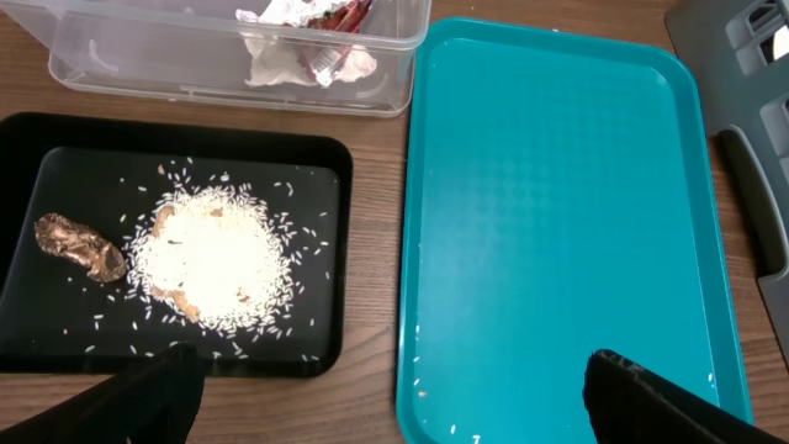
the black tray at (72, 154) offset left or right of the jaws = 271 mm to the left
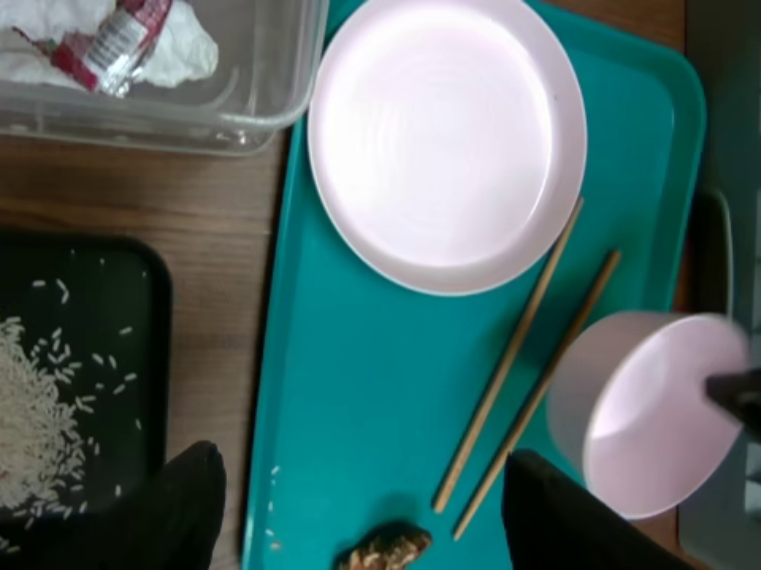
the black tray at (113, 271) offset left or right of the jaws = 133 mm to the left
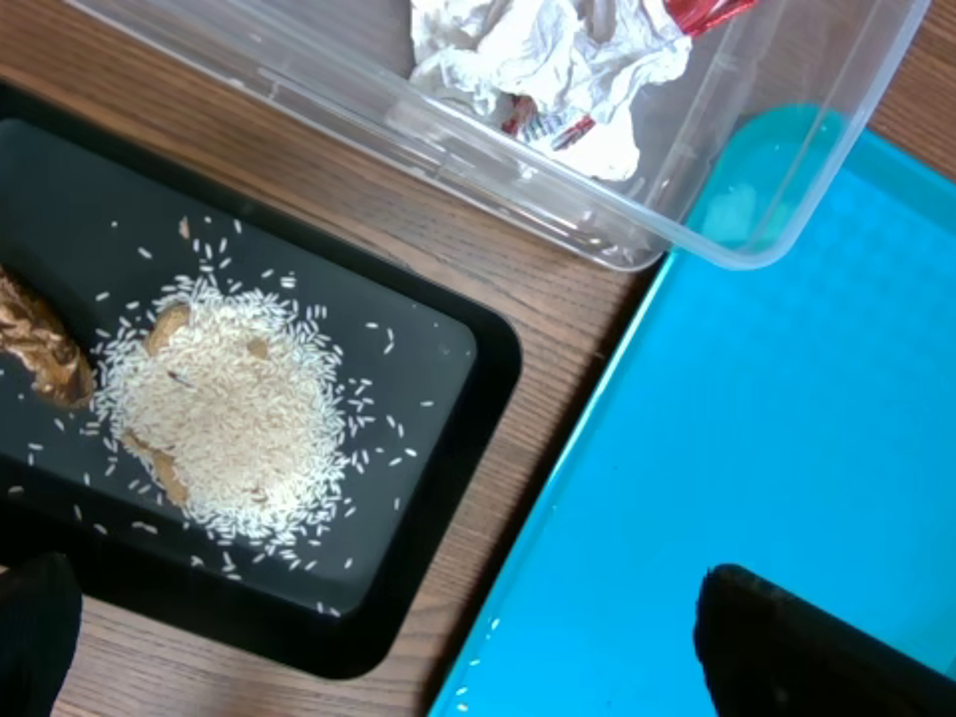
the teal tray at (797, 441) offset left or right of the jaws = 222 mm to the right
